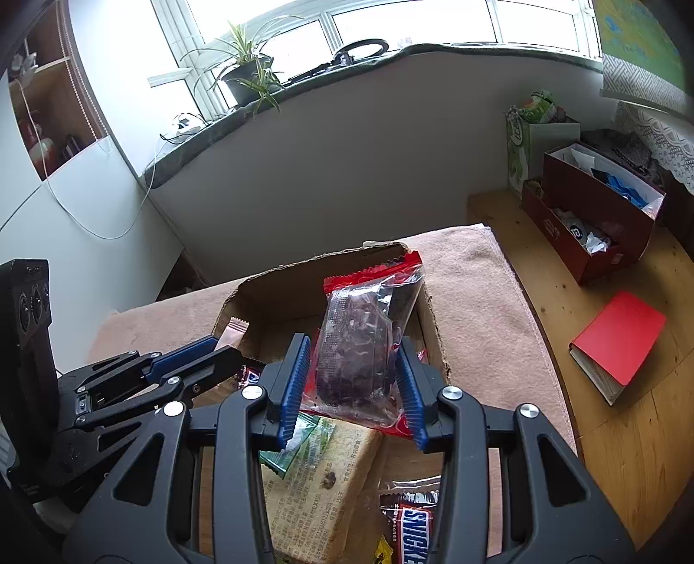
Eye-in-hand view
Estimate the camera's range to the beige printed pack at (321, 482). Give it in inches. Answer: That's 4.6in.
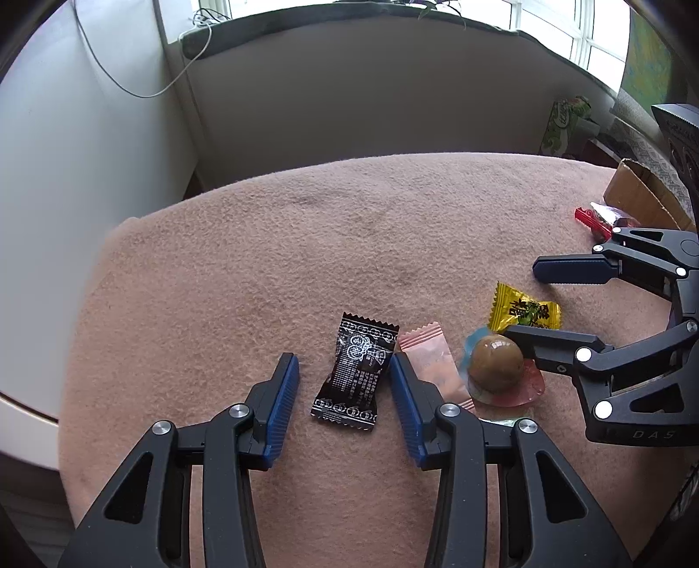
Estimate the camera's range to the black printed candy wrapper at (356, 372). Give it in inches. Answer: That's 4.4in.
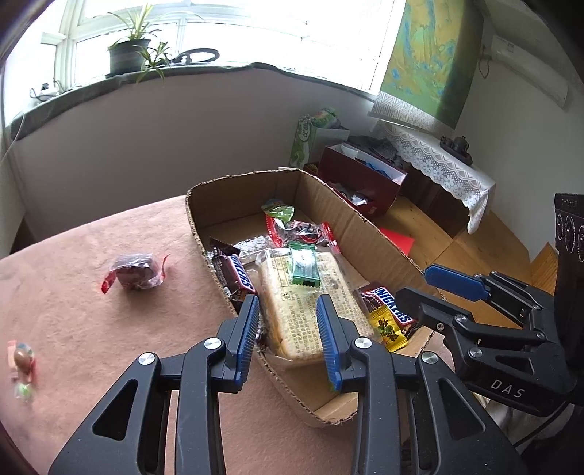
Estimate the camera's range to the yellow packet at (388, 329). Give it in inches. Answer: That's 7.4in.
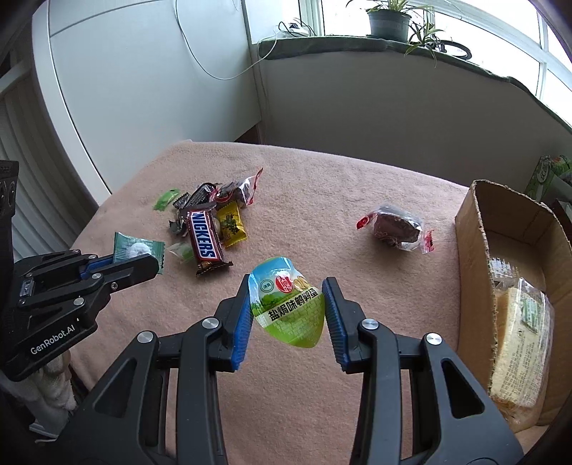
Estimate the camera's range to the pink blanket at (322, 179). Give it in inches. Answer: That's 11.1in.
